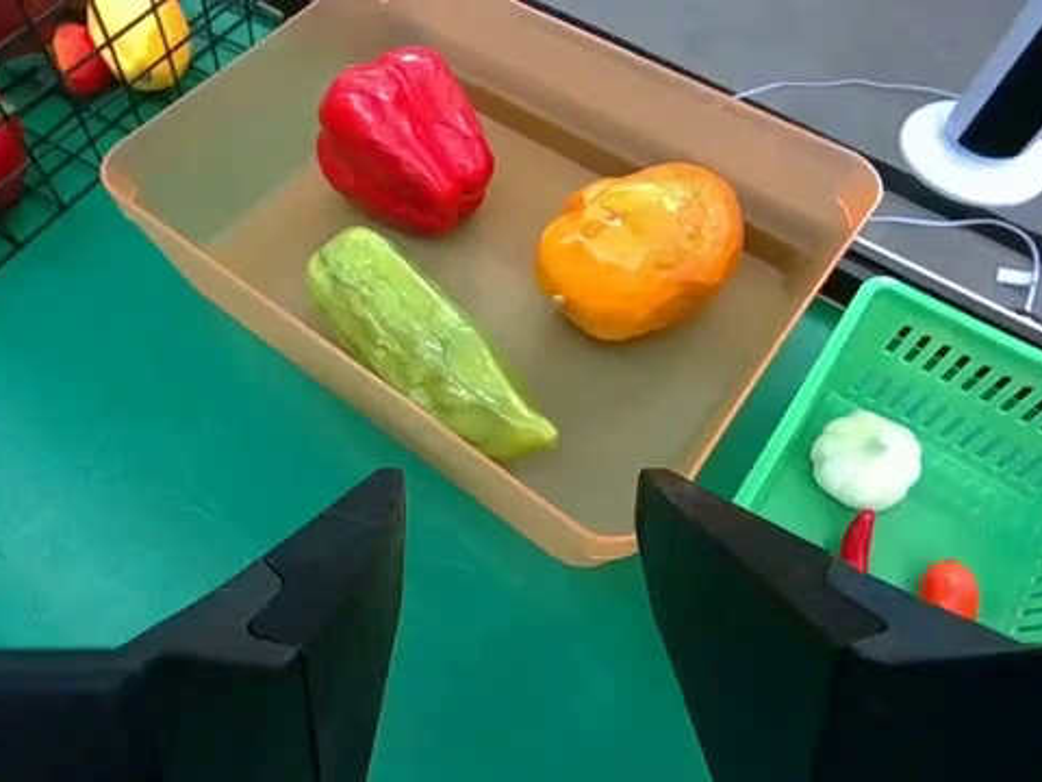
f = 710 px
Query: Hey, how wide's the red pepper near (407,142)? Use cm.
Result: 7.2 cm.
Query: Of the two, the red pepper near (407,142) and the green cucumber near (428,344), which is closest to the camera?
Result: The green cucumber.
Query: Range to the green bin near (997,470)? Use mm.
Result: 264 mm.
